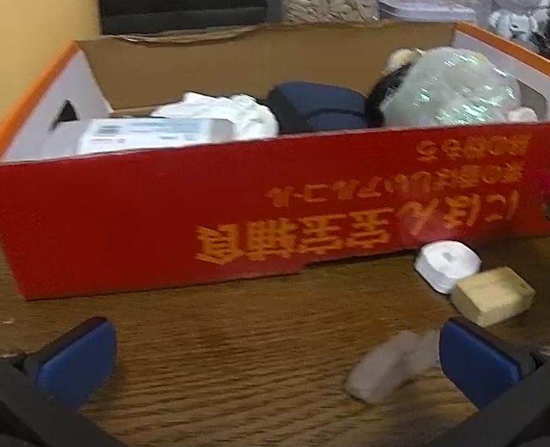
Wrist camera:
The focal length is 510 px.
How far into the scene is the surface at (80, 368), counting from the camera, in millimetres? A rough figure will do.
It's about 119 mm away.
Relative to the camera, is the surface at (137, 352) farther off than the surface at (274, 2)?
no
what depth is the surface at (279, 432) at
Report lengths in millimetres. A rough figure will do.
Roughly 163 mm from the viewpoint.
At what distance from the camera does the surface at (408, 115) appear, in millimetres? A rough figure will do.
The depth is 220 mm.
